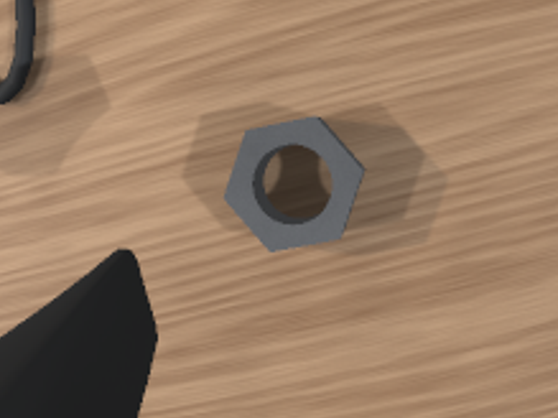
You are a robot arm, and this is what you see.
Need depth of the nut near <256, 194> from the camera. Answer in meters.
Close to 0.20 m.
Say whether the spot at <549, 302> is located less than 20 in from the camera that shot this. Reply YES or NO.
YES.
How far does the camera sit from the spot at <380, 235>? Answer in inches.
About 8 in from the camera.
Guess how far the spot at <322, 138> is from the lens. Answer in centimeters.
That's 19 cm.
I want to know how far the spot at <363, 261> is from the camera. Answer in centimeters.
The camera is 21 cm from the spot at <363, 261>.
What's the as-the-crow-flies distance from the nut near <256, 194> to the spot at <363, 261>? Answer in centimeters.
The distance is about 4 cm.
